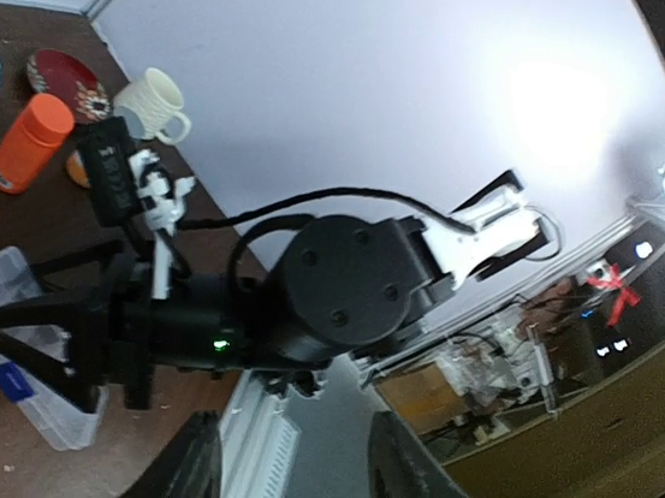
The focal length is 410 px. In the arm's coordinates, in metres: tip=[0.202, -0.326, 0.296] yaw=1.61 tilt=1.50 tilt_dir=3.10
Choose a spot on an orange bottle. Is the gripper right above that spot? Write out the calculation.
Orange bottle: at (43, 125)
Where the gripper would land: below the image
Gap right in the image: about -0.155 m
Gap up in the image: about 0.265 m
Image right, in the arm's axes = (cos(yaw), sin(yaw)) = (cos(1.61), sin(1.61)) = (-0.039, 0.999)
Image up, in the arm's axes = (-sin(yaw), cos(yaw)) = (-0.999, -0.039)
Move = gap right * image right + gap up * image up = -0.155 * (-0.039, 0.999) + 0.265 * (-0.999, -0.039) = (-0.259, -0.165) m
Goal = tip + move = (0.202, -0.326) + (-0.259, -0.165) = (-0.057, -0.491) m
Distance to move = sqrt((-0.259)^2 + (-0.165)^2) = 0.307 m
Lined up (within 0.02 m)? 0.307 >= 0.02, so no
